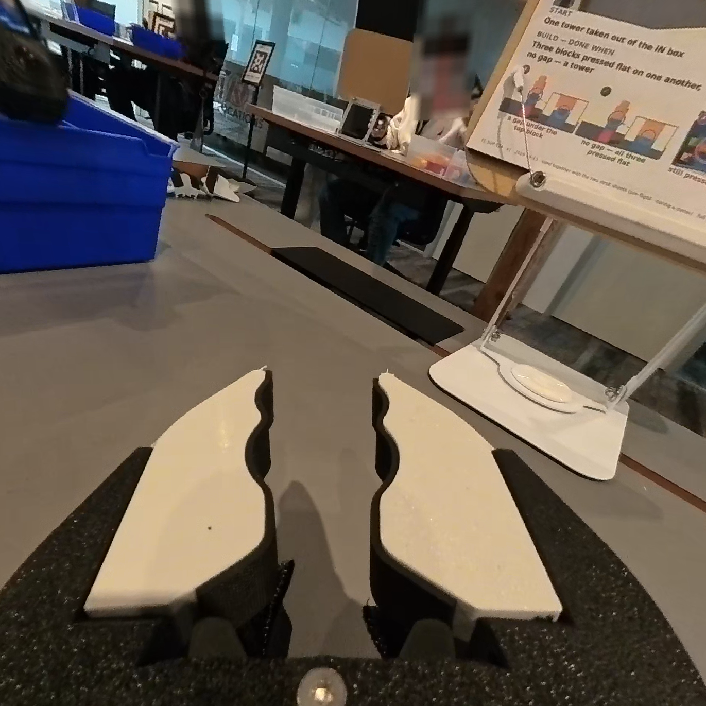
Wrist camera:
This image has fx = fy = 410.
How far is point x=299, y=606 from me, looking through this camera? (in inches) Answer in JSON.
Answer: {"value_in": 6.2}
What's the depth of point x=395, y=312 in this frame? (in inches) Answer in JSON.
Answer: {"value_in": 19.7}
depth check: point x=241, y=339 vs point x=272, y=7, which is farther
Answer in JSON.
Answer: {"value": "point x=272, y=7"}
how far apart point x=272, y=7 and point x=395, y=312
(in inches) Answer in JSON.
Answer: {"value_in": 213.1}
